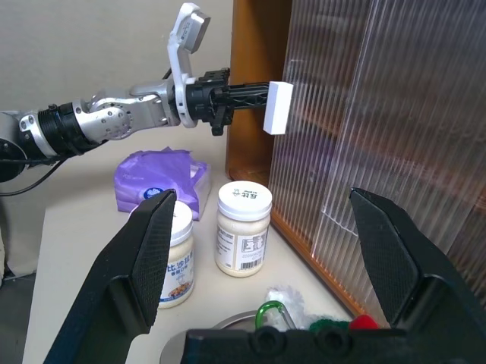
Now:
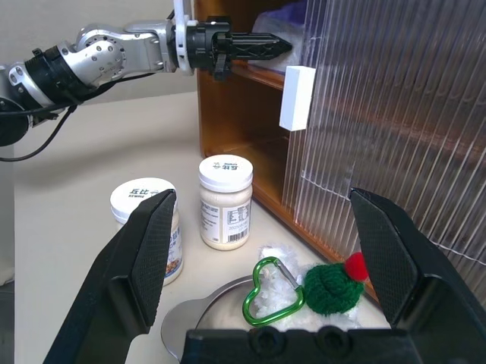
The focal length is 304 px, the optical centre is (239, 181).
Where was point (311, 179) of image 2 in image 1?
[331, 215]
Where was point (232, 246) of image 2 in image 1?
[245, 274]
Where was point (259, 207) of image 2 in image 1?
[278, 237]
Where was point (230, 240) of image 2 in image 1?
[243, 267]
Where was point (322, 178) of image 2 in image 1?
[342, 216]
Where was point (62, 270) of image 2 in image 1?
[79, 279]
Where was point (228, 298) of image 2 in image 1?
hidden
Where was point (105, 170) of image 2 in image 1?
hidden
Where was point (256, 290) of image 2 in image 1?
hidden
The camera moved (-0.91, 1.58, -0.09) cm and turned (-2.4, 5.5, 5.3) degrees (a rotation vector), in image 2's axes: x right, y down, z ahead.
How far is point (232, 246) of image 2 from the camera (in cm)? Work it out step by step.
In image 1: (245, 274)
Lens distortion: small
Without the rotation = (245, 274) rotated by (2.4, -5.5, -5.3) degrees = (224, 261)
Disparity in y = 261 - 246 = 15 px
Pixels from centre = 261 - 181 = 80 px
Depth = (focal length · move down - pixels from centre · move ahead) / disparity = (304 · 1.58 - 80 · (-0.09)) / 15 = (480.32 - (-7.2)) / 15 = 487.52 / 15 = 32.5 cm
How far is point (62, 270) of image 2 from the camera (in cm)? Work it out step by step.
In image 1: (79, 279)
Lens distortion: small
Without the rotation = (79, 279) rotated by (2.4, -5.5, -5.3) degrees = (52, 286)
Disparity in y = 286 - 270 = 16 px
Pixels from centre = 286 - 181 = 105 px
Depth = (focal length · move down - pixels from centre · move ahead) / disparity = (304 · 1.58 - 105 · (-0.09)) / 16 = (480.32 - (-9.45)) / 16 = 489.77 / 16 = 30.6 cm
